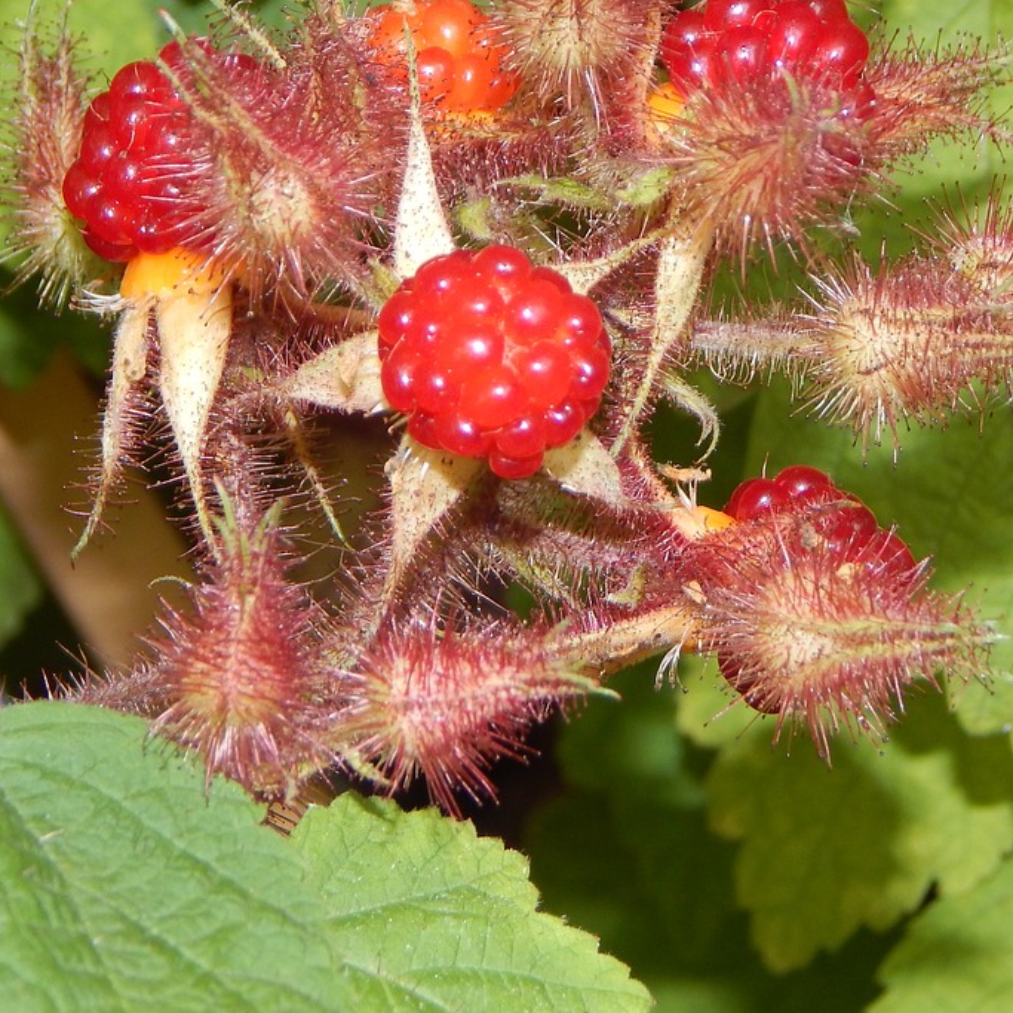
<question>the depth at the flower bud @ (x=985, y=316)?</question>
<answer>It's 12.1 centimeters away.</answer>
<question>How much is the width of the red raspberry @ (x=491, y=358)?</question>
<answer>Close to 1.0 centimeters.</answer>
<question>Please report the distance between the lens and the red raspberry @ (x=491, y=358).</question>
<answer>That's 11.5 centimeters.</answer>
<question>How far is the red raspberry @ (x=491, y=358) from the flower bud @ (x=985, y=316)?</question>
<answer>2.3 centimeters or so.</answer>
